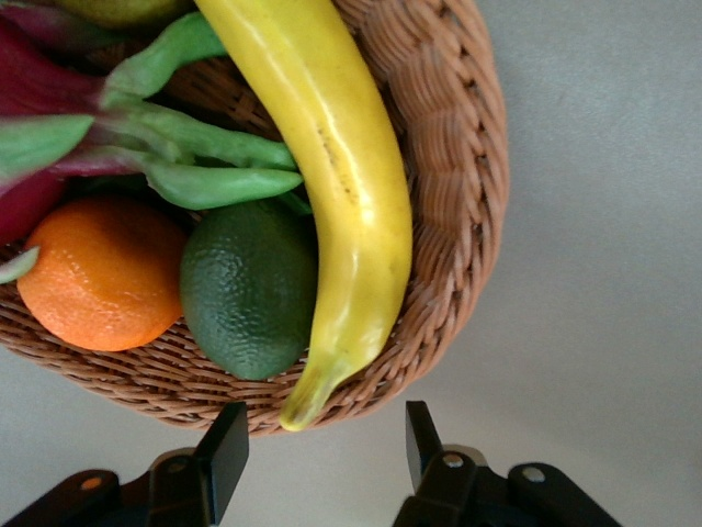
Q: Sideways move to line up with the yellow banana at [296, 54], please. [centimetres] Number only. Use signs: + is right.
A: -0.8
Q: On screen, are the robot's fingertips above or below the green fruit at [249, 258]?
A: below
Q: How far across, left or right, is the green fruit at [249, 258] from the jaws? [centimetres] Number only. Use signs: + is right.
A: -3.0
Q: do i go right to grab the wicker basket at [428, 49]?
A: yes
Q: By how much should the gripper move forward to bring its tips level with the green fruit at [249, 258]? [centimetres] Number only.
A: 0.9
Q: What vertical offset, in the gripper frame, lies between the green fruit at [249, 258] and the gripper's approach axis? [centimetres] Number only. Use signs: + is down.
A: -6.2
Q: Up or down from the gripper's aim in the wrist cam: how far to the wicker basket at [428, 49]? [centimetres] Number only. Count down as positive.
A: -13.2
